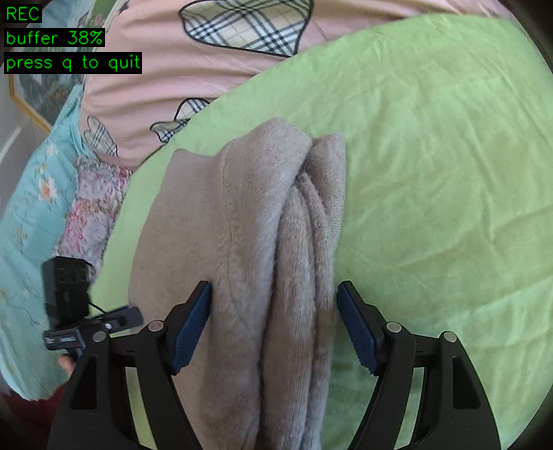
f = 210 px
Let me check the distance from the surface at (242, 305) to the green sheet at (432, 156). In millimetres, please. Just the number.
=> 150
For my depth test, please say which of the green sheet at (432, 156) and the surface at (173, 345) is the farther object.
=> green sheet at (432, 156)
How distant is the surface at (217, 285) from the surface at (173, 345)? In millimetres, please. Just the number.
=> 52
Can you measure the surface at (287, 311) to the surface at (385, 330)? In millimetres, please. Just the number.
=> 49
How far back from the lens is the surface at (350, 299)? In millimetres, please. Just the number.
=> 93
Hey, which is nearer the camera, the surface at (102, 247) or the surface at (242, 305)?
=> surface at (242, 305)
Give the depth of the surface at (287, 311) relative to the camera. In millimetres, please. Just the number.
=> 100
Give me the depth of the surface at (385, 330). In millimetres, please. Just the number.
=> 68
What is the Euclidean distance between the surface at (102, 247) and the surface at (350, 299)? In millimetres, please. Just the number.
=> 808
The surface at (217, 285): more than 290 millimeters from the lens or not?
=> no
